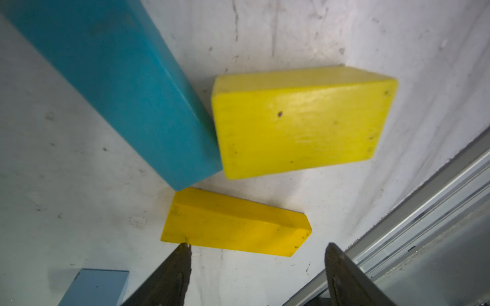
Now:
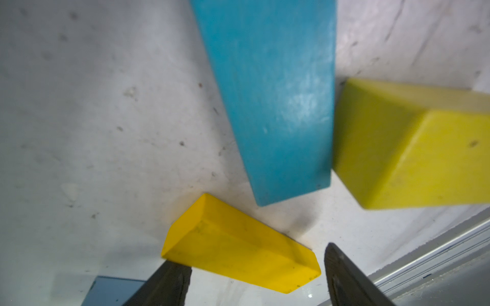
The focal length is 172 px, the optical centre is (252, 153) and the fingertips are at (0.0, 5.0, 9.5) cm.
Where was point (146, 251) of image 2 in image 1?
[113, 242]
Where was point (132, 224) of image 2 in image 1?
[92, 219]
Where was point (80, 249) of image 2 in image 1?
[59, 245]
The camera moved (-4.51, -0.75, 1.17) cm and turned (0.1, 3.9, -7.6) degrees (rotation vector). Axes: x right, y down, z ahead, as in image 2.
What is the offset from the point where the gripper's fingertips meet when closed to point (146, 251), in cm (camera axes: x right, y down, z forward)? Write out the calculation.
Match in image 1: (113, 242)
Lens distortion: small
Without the rotation = (113, 242) rotated by (-0.1, -3.9, 7.6) degrees = (81, 227)
Shift in x = 81 - 146 = -65 px
Pixels from centre = 81 - 252 = -171 px
Depth = (focal length * move right - pixels from centre * move ahead) / shift = (172 * (-4.51) - (-171) * 1.17) / (-65) = (-775.72 - (-200.07)) / (-65) = -575.65 / (-65) = 8.9 cm
Right of the camera ~ -5.5 cm
Down from the camera ~ 4.7 cm
From the fingertips = (right, down, depth) - fingertips = (-5.5, 4.7, 8.9) - (0.0, 5.0, 9.5) = (-5.5, -0.3, -0.6) cm
Is that point where the fingertips would close? no
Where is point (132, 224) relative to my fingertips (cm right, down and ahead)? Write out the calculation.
Match in image 1: (92, 219)
Lens distortion: small
Without the rotation = (92, 219) rotated by (-0.1, -3.9, 7.6) degrees = (60, 200)
Shift in x = 60 - 132 = -72 px
Pixels from centre = 60 - 252 = -192 px
Depth = (focal length * move right - pixels from centre * move ahead) / shift = (172 * (-4.51) - (-192) * 1.17) / (-72) = (-775.72 - (-224.64)) / (-72) = -551.08 / (-72) = 7.7 cm
Right of the camera ~ -5.4 cm
Down from the camera ~ 2.9 cm
From the fingertips = (right, down, depth) - fingertips = (-5.4, 2.9, 7.7) - (0.0, 5.0, 9.5) = (-5.4, -2.1, -1.8) cm
Is that point where the fingertips would close? no
